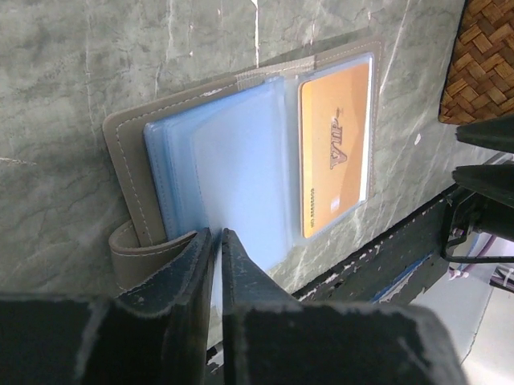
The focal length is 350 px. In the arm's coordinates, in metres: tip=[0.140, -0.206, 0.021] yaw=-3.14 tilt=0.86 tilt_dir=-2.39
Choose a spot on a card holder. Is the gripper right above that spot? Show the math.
Card holder: at (144, 249)
Where the gripper would land: (200, 225)
Offset right in the image ≈ -0.034 m
Offset up in the image ≈ 0.005 m (as if seen from straight overhead; perspective puts the point's pixel below the landing spot)
Image right, in the arm's axes = (cos(yaw), sin(yaw)) = (cos(-3.14), sin(-3.14)) = (-1.000, -0.002)
Image up, in the arm's axes = (-sin(yaw), cos(yaw)) = (0.002, -1.000)
Move = offset right · image right + offset up · image up = -0.034 · (-1.000, -0.002) + 0.005 · (0.002, -1.000) = (0.034, -0.005) m
Target = tip + move = (0.140, -0.206) + (0.034, -0.005) = (0.174, -0.211) m
Distance to move = √(0.034² + (-0.005)²) = 0.034 m
Lined up (within 0.02 m)? 0.034 ≥ 0.02, so no
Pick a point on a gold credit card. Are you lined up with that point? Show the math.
Gold credit card: at (333, 95)
Where the gripper would land: (200, 225)
Offset right in the image ≈ 0.070 m
Offset up in the image ≈ 0.056 m
Image right, in the arm's axes = (cos(yaw), sin(yaw)) = (cos(-3.14), sin(-3.14)) = (-1.000, -0.002)
Image up, in the arm's axes = (-sin(yaw), cos(yaw)) = (0.002, -1.000)
Move = offset right · image right + offset up · image up = 0.070 · (-1.000, -0.002) + 0.056 · (0.002, -1.000) = (-0.070, -0.056) m
Target = tip + move = (0.140, -0.206) + (-0.070, -0.056) = (0.070, -0.262) m
Distance to move = √((-0.070)² + (-0.056)²) = 0.090 m
Lined up (within 0.02 m)? 0.090 ≥ 0.02, so no
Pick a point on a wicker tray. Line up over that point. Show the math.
Wicker tray: at (510, 68)
Where the gripper would land: (200, 225)
Offset right in the image ≈ 0.230 m
Offset up in the image ≈ 0.071 m
Image right, in the arm's axes = (cos(yaw), sin(yaw)) = (cos(-3.14), sin(-3.14)) = (-1.000, -0.002)
Image up, in the arm's axes = (-sin(yaw), cos(yaw)) = (0.002, -1.000)
Move = offset right · image right + offset up · image up = 0.230 · (-1.000, -0.002) + 0.071 · (0.002, -1.000) = (-0.230, -0.071) m
Target = tip + move = (0.140, -0.206) + (-0.230, -0.071) = (-0.090, -0.277) m
Distance to move = √((-0.230)² + (-0.071)²) = 0.241 m
Lined up before the move (within 0.02 m)? 0.241 ≥ 0.02, so no
